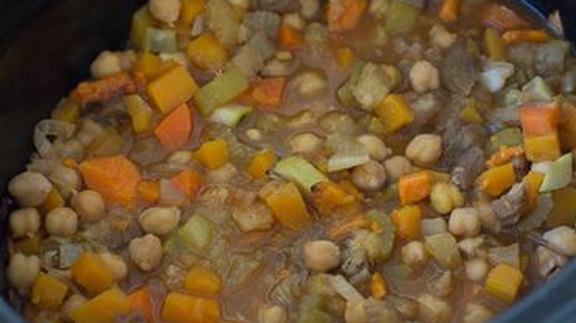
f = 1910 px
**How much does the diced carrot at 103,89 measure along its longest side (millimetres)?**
~21 mm

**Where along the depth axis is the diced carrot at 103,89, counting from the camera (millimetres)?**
~635 mm

